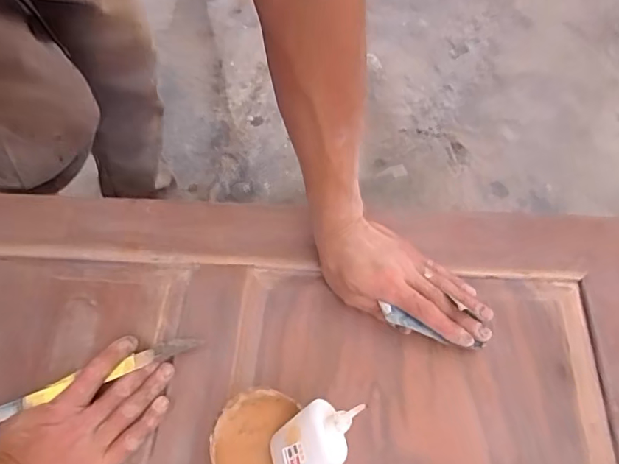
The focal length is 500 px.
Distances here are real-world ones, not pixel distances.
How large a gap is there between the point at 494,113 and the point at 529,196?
26.7 cm

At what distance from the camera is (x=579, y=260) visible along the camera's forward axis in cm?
51.6

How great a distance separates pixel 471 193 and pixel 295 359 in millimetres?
750

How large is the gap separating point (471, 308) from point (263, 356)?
20.1cm

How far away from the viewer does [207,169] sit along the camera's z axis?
1.14 metres

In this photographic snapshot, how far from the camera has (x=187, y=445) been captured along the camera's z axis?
44.0 centimetres

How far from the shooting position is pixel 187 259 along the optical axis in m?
0.54

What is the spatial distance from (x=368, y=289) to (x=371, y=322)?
4.4 centimetres

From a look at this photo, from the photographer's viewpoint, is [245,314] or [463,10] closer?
[245,314]

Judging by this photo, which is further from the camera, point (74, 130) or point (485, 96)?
point (485, 96)

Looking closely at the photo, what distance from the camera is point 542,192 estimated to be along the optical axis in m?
1.08

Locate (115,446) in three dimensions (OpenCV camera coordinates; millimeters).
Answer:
(-165, 182, 427)

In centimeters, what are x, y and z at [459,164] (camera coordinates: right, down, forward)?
(34.2, -15.3, 114.8)

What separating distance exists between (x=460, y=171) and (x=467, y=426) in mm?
788

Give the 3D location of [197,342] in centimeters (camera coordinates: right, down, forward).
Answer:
(-10.7, 10.6, 48.2)

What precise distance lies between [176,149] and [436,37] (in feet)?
2.55

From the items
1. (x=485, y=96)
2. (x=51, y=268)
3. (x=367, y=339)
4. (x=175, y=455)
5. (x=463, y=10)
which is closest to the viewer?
(x=175, y=455)

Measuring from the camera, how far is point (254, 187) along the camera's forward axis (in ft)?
3.70

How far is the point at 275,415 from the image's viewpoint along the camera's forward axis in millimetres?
438

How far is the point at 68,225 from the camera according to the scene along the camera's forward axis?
1.886ft

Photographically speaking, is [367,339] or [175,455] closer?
[175,455]

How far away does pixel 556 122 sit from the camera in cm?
120.7

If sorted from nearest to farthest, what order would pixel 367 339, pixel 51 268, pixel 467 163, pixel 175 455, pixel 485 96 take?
1. pixel 175 455
2. pixel 367 339
3. pixel 51 268
4. pixel 467 163
5. pixel 485 96
